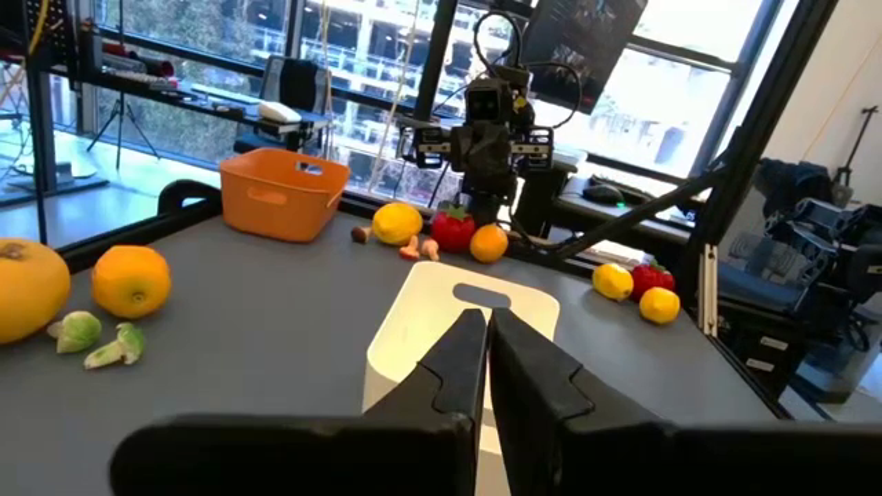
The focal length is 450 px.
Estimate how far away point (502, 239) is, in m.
0.68
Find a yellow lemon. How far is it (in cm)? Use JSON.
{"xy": [611, 280], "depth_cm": 67.6}
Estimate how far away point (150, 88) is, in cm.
193.0
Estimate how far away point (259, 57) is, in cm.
301.4
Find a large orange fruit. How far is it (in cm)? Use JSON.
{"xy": [35, 274], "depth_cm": 30.1}
